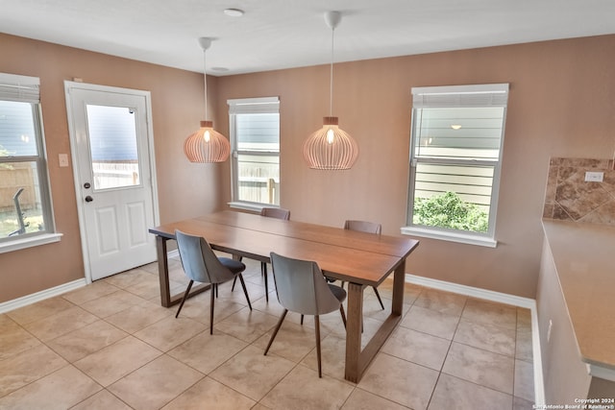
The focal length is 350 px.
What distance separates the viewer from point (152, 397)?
7.01 ft

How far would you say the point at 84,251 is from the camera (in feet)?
12.1

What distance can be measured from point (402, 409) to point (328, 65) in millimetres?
3459

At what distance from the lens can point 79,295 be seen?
350 cm

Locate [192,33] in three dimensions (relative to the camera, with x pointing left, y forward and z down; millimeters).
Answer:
(951, 2883, -1424)

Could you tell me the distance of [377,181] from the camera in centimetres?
389

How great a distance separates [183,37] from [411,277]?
3.28m

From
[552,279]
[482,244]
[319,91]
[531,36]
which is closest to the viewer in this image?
[552,279]

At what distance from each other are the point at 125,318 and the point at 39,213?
1.37 m

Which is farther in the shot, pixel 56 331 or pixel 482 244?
pixel 482 244

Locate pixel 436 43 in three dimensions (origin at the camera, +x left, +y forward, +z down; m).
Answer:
(-1.15, 3.11, -1.44)

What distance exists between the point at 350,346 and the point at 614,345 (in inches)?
56.3

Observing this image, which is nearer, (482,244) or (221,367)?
(221,367)

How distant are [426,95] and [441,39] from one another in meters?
0.59

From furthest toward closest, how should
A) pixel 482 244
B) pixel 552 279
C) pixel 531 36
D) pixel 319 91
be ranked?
pixel 319 91 > pixel 482 244 > pixel 531 36 > pixel 552 279

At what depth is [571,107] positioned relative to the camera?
2922 millimetres

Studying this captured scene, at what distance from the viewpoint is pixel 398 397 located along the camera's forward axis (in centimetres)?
217

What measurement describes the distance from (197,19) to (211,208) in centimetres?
303

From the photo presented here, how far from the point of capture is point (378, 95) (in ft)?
12.3

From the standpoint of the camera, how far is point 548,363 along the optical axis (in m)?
2.02

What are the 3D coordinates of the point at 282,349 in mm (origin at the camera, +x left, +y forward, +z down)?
(192, 2629, 1096)

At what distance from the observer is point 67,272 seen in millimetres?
3588

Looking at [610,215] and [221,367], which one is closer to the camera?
[221,367]
